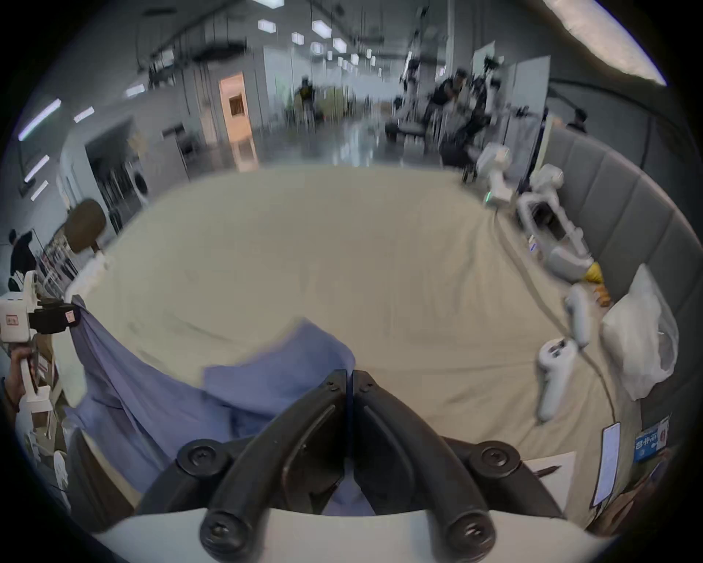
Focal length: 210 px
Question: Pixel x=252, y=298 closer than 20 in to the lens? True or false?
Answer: true

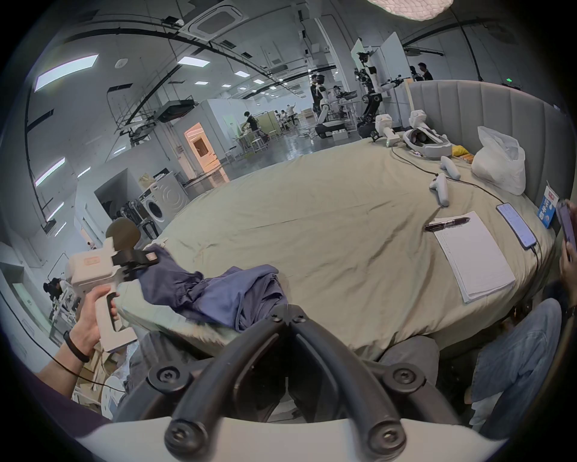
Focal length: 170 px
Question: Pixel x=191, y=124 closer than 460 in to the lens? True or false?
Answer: true

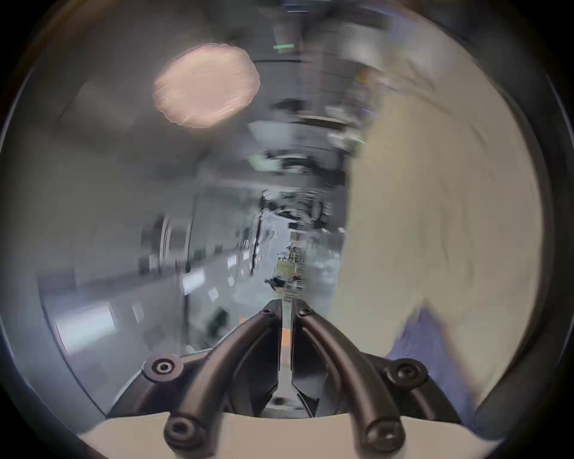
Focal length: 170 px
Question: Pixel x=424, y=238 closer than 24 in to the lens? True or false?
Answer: true

